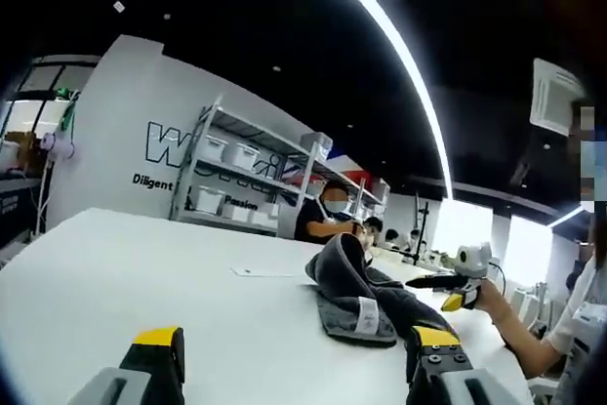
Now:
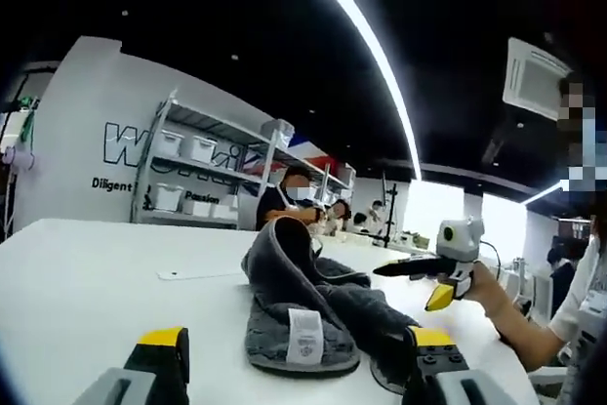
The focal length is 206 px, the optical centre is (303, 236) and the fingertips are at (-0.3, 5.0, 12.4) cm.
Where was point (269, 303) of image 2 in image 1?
[335, 297]
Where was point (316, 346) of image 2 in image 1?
[374, 322]
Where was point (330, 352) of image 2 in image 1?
[381, 328]
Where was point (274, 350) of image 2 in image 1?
[348, 324]
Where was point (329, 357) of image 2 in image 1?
[380, 331]
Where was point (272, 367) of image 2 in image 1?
[345, 336]
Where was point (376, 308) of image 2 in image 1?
[410, 302]
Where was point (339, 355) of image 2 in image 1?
[385, 332]
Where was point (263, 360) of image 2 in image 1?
[340, 331]
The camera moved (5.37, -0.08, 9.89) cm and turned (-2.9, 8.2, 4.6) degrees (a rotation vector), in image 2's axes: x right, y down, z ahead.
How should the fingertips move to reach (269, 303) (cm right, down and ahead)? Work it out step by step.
Match in image 1: (335, 297)
Lens distortion: too large to triangulate
Depth by eye ≈ 24.6 cm
Right of the camera ≈ -4.2 cm
Down from the camera ≈ 8.5 cm
Offset = (right, down, depth) − fingertips = (-4.2, 8.5, 24.6) − (-0.3, 5.0, 12.4) = (-3.9, 3.5, 12.2) cm
If I closed now, would that point be between the fingertips? no
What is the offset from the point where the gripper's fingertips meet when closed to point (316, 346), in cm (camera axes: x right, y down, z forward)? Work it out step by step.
Match in image 1: (374, 322)
Lens distortion: large, but it mostly cancels out here
Without the rotation = (374, 322) rotated by (2.9, -8.2, -4.6) degrees = (347, 302)
Shift in y = 302 − 346 = -44 px
Pixels from centre = 302 − 236 = 66 px
Depth = (focal length × move down − pixels from centre × move ahead) ÷ shift = (206 × (-0.08) − 66 × 9.89) ÷ (-44) = (-16.48 − 652.74) ÷ (-44) = -669.22 ÷ (-44) = 15.2 cm
Right of the camera ≈ 1.0 cm
Down from the camera ≈ 9.0 cm
Offset = (right, down, depth) − fingertips = (1.0, 9.0, 15.2) − (-0.3, 5.0, 12.4) = (1.3, 4.0, 2.8) cm
If I closed now, would that point be between the fingertips? no
